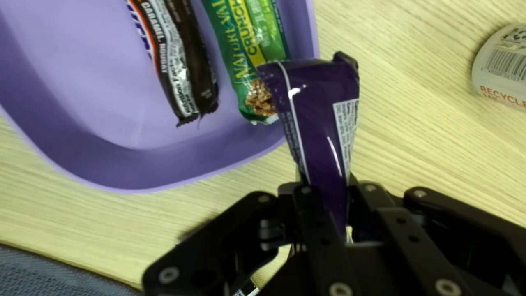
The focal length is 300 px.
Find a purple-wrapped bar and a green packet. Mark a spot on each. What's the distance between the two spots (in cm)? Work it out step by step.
Purple-wrapped bar: at (313, 85), depth ≈ 12.2 cm
Green packet: at (247, 27), depth ≈ 16.4 cm
Offset in the image plane ≈ 5.0 cm
Depth offset = 16.4 - 12.2 = 4.2 cm
Straight-line distance = √(offset in the image plane² + depth offset²) = √(5.0² + 4.2²) = 6.5 cm
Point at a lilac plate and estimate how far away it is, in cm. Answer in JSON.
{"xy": [86, 109], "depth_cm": 20.3}
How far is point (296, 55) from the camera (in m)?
0.189
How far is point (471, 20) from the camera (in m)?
0.214
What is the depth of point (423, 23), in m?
0.210
